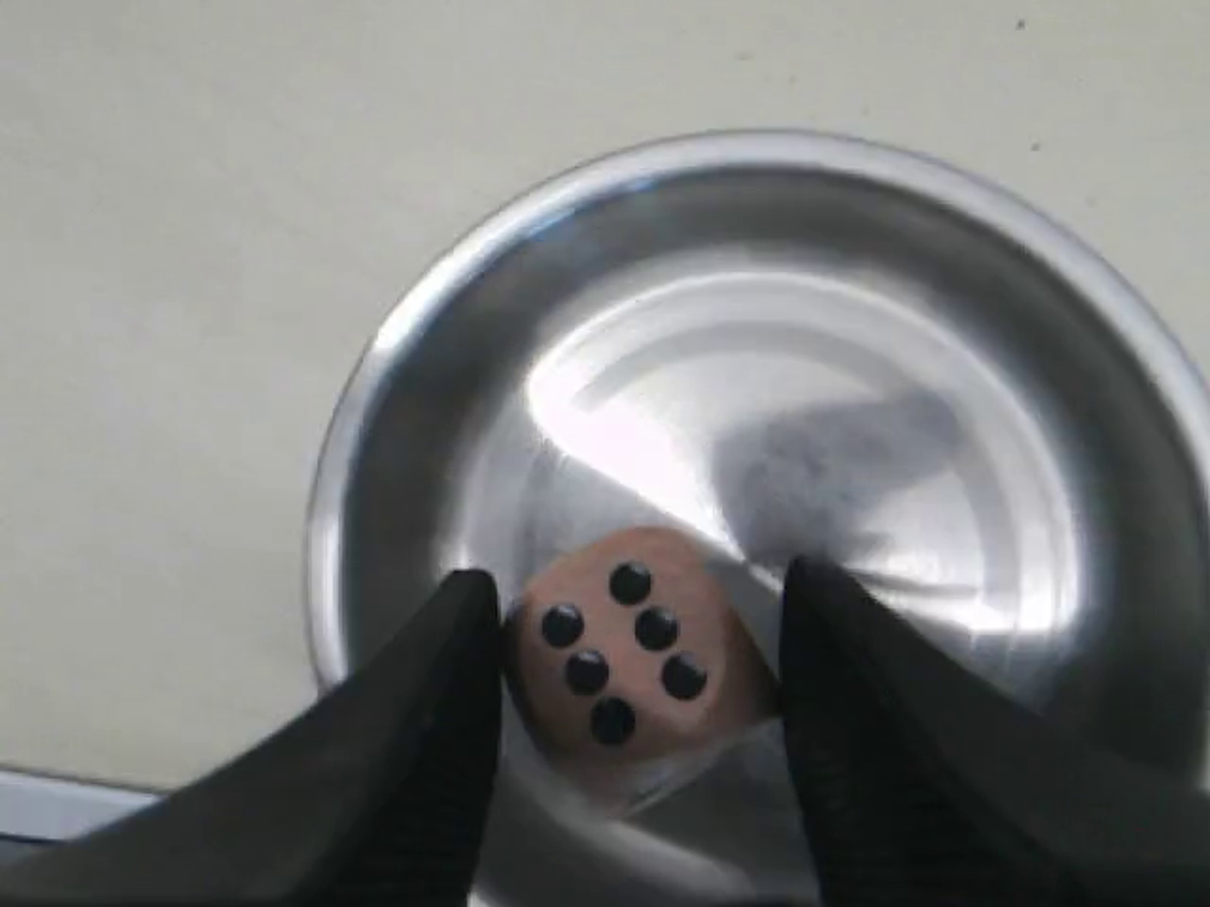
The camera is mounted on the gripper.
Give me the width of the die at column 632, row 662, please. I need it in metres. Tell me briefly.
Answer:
My estimate is 0.029 m.
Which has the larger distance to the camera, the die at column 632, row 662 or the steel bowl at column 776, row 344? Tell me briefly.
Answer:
My answer is the steel bowl.
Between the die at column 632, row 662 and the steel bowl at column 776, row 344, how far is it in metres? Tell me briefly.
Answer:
I get 0.121 m.
